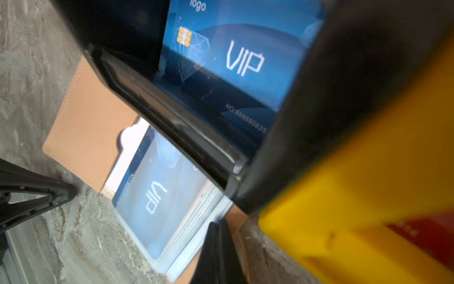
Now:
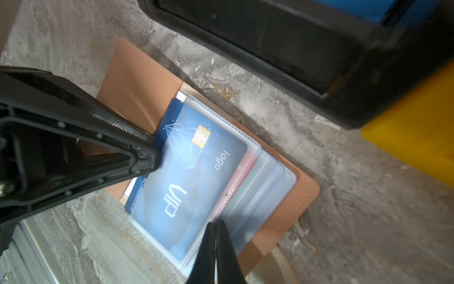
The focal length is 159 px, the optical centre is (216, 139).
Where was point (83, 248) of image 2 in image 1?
[61, 278]
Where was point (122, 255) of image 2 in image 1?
out of view
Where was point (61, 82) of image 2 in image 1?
moved
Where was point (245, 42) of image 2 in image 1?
[174, 127]
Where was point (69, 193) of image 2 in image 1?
moved
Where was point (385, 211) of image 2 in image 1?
[308, 272]
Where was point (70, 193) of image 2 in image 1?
moved
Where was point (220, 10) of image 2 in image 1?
[152, 102]
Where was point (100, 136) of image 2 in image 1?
moved
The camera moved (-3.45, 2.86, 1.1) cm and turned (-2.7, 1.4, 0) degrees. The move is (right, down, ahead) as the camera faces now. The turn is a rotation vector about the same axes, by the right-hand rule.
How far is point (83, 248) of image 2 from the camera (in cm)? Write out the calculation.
Same point in image 1: (61, 278)
Lens distortion: small, but non-square pixels can throw off triangulation
Estimated depth: about 15.9 cm
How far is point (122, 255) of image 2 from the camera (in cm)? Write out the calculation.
Same point in image 1: out of view, so can't triangulate
Estimated depth: about 13.9 cm
